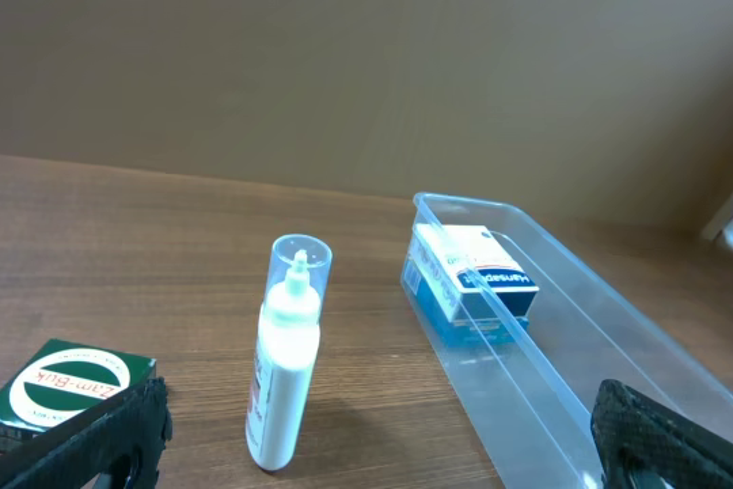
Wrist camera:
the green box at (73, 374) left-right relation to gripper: left
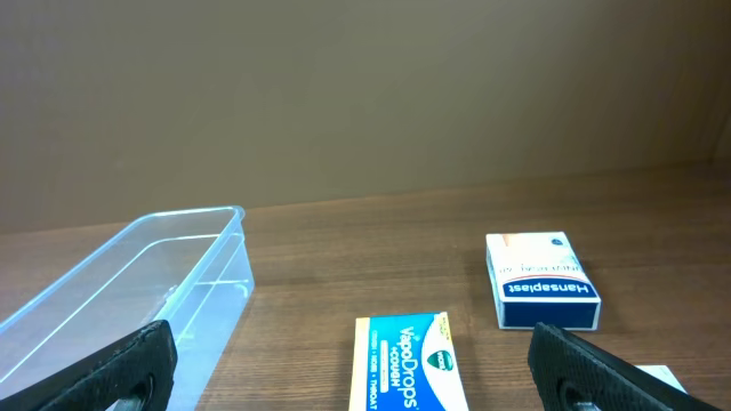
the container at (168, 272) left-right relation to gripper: left
